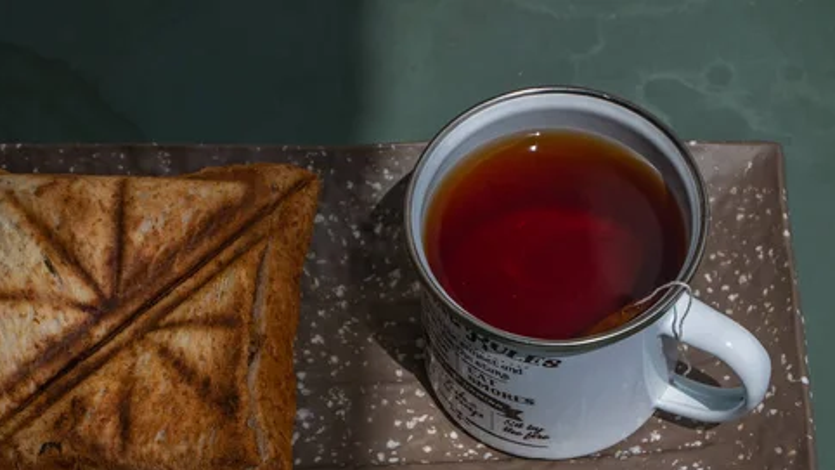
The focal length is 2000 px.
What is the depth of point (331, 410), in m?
0.596
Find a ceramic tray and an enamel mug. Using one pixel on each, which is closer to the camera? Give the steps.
Ceramic tray: pixel (387, 392), depth ~ 59.9 cm
Enamel mug: pixel (586, 366), depth ~ 53.5 cm
Comparison: 53.5 < 59.9
Answer: enamel mug
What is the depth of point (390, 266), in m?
0.615
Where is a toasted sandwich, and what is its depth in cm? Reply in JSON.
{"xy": [97, 339], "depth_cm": 58.3}
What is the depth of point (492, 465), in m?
0.584
